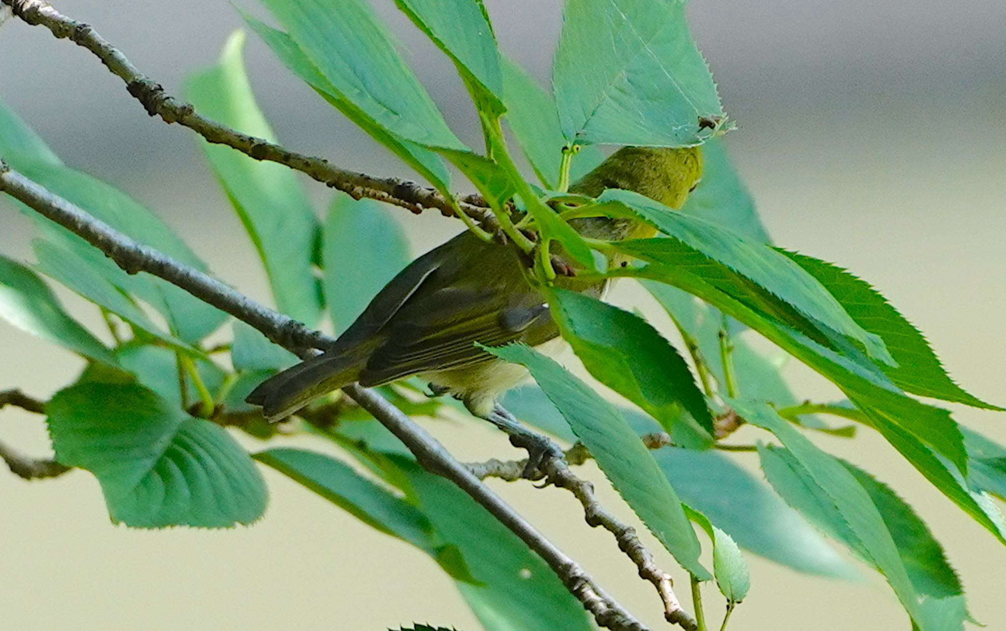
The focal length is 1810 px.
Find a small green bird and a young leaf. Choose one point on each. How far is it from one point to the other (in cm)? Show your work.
Small green bird: pixel (472, 304), depth: about 43.5 cm
Young leaf: pixel (260, 184), depth: about 40.2 cm
Offset across the image: about 5.4 cm
Depth offset = 43.5 - 40.2 = 3.3 cm
Distance = sqrt(offset across the image^2 + depth offset^2) = sqrt(5.4^2 + 3.3^2) = 6.3 cm
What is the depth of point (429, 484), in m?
0.34
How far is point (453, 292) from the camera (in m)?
0.44
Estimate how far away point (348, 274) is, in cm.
40.9
